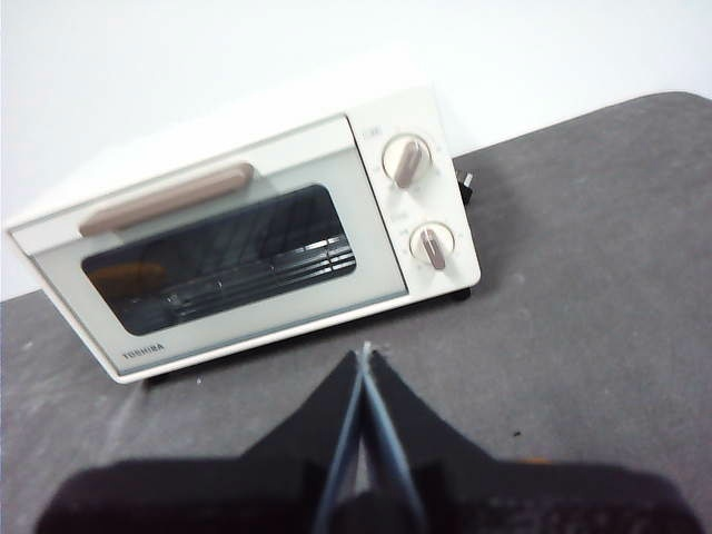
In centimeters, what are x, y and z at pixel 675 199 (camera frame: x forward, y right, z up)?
(48.4, 29.8, 6.3)

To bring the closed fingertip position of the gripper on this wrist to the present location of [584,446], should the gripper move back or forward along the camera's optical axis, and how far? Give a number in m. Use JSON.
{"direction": "forward", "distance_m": 0.169}

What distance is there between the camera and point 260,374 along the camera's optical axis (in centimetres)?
46.3

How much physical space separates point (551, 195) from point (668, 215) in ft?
0.421

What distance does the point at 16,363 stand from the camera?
648mm

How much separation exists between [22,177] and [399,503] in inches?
34.52

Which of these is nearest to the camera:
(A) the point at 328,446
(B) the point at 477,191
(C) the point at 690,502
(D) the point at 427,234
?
(A) the point at 328,446

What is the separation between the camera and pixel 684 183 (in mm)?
504

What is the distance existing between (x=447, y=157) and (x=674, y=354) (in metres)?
0.204

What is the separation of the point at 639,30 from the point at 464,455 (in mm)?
776

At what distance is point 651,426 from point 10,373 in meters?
0.700

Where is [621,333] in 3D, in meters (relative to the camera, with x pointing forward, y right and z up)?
(0.367, 0.186, -0.049)

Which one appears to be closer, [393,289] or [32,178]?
[393,289]

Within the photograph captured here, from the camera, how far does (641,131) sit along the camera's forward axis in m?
0.630

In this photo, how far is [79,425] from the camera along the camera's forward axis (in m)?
0.488

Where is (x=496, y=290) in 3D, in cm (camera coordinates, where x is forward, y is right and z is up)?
(45.4, 11.9, -2.3)

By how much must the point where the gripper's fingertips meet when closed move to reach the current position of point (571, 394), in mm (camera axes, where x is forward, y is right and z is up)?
(203, 138, -60)

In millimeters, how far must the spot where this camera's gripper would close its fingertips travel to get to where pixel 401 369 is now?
282

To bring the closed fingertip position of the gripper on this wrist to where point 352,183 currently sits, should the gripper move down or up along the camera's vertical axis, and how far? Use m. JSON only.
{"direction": "up", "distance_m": 0.089}

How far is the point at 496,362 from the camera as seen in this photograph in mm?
382

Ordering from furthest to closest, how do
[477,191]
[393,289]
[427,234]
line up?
[477,191] → [393,289] → [427,234]

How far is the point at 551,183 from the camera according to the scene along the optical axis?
0.593 meters

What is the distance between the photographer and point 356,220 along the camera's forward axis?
401 mm

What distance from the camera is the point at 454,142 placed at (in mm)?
752

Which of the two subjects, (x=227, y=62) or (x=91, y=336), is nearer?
(x=91, y=336)

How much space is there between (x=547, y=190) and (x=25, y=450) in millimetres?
606

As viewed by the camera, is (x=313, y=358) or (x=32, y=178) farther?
(x=32, y=178)
